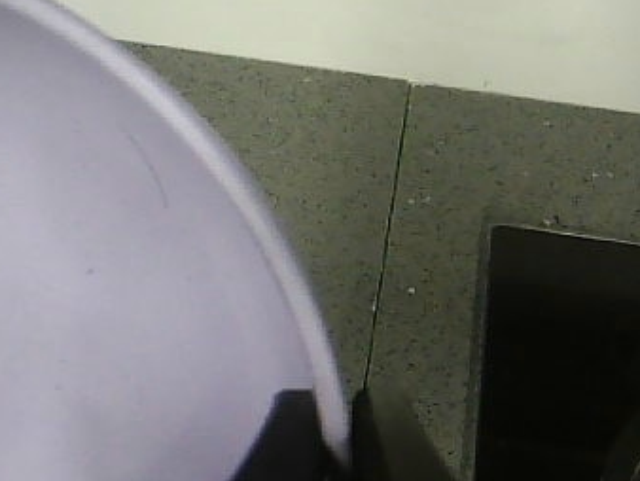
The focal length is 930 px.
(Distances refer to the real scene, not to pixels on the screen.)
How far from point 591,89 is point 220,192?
1.605 feet

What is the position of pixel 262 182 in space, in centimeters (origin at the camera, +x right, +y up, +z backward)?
(-3.3, 3.4, -56.4)

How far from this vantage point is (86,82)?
0.140m

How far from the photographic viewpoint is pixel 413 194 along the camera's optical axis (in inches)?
21.98

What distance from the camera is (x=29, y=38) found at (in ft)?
0.449

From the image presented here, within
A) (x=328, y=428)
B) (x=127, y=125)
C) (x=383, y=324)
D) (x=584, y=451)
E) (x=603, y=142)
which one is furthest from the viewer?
(x=603, y=142)

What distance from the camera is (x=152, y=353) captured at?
6.22 inches

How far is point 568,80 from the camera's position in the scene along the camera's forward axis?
581mm

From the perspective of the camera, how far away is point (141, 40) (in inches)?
24.35

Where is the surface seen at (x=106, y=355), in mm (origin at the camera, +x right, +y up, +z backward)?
(-36, -20, -163)

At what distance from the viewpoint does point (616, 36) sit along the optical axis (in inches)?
21.48

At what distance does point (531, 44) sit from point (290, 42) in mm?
150

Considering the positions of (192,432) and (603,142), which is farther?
(603,142)

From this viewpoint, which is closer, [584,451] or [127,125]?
[127,125]

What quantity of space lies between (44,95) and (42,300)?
1.55 inches

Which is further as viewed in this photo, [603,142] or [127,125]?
[603,142]

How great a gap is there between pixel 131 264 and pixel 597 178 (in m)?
0.457

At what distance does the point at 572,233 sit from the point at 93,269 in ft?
1.396

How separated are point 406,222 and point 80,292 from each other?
396 millimetres

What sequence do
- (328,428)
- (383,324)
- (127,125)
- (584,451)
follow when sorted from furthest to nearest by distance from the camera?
(383,324)
(584,451)
(127,125)
(328,428)

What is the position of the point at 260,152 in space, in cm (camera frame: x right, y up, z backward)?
(-3.5, 5.3, -57.3)

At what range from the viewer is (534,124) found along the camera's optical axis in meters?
0.586

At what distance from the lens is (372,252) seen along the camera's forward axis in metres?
0.537
